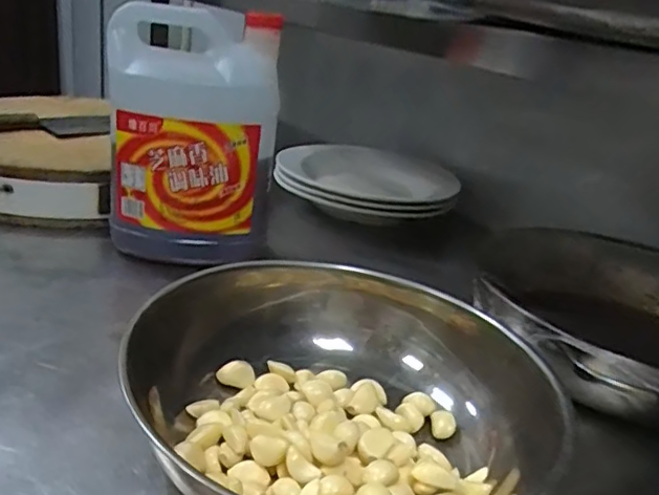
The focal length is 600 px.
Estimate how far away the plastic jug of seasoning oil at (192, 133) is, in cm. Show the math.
Endpoints: (190, 5), (185, 264)
Real size: about 31.1 cm
Size in pixels = sqrt((190 - 185)^2 + (264 - 5)^2) = 259 px
Depth = focal length * real size / size in pixels = 600 * 31.1 / 259 = 72.0 cm
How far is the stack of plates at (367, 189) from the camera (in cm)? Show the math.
Endpoints: (273, 166), (455, 203)
Real size: about 30.9 cm
Size in pixels = sqrt((455 - 273)^2 + (203 - 166)^2) = 186 px
Depth = focal length * real size / size in pixels = 600 * 30.9 / 186 = 99.7 cm
